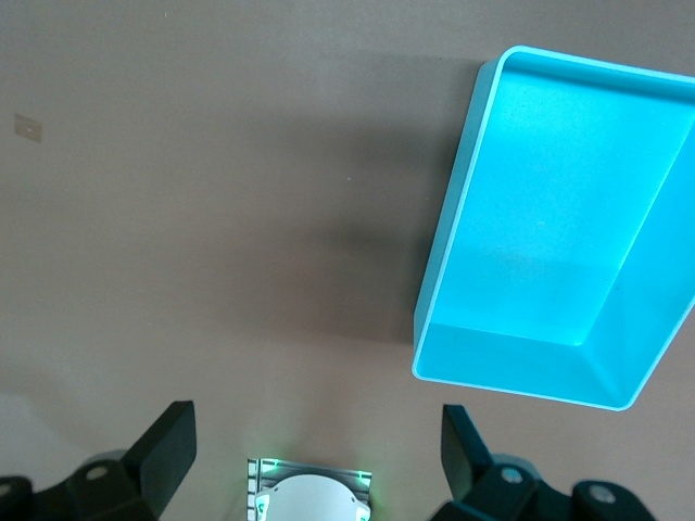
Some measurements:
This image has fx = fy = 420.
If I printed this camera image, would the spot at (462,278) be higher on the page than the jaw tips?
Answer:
Yes.
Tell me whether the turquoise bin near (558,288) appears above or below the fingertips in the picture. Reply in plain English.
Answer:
The turquoise bin near (558,288) appears above the fingertips in the picture.
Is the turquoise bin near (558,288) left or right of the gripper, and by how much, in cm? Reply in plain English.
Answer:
From here, 26.3 cm right.
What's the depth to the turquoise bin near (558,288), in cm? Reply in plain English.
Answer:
Approximately 49.9 cm.
